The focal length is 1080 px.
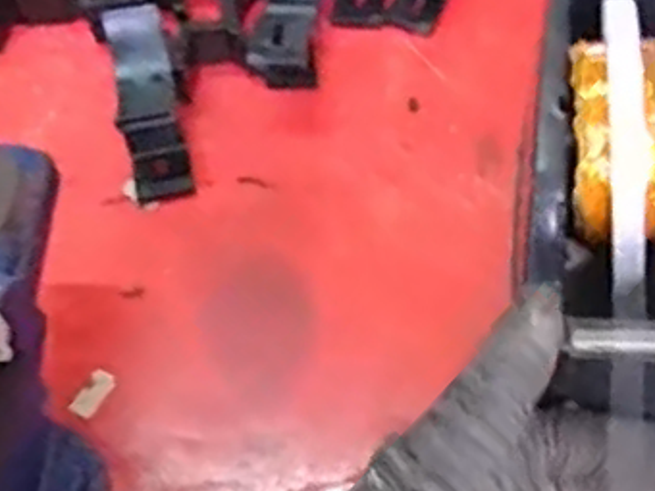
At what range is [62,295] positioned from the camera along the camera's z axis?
1.622 ft

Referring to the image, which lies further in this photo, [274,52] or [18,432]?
[274,52]

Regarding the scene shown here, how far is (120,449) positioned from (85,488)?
25mm

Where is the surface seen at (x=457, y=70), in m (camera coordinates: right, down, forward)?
(0.064, -0.086, 0.534)

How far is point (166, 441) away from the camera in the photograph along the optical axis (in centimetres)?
44.7

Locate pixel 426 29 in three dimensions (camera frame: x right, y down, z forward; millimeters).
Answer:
(51, -110, 558)

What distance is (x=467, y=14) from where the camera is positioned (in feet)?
1.822

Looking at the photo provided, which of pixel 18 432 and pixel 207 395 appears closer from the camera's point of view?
pixel 18 432

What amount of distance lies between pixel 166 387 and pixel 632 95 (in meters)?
0.221

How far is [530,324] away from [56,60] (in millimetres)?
344

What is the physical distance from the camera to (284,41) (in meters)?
0.511

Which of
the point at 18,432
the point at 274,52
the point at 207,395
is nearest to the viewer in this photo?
the point at 18,432

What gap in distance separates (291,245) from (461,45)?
0.142 meters

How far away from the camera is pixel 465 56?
538 millimetres

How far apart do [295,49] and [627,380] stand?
9.59 inches

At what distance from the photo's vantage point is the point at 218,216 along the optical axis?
1.642 feet

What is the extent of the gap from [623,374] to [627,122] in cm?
9.1

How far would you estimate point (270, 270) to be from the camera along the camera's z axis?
0.479 meters

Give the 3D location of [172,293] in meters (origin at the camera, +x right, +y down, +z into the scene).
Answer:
(-0.063, 0.021, 0.484)

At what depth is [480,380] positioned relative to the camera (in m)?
0.313

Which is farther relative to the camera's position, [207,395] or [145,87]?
[145,87]

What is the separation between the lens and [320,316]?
462mm

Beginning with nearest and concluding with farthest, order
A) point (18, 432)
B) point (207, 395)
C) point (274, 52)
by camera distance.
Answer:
point (18, 432), point (207, 395), point (274, 52)
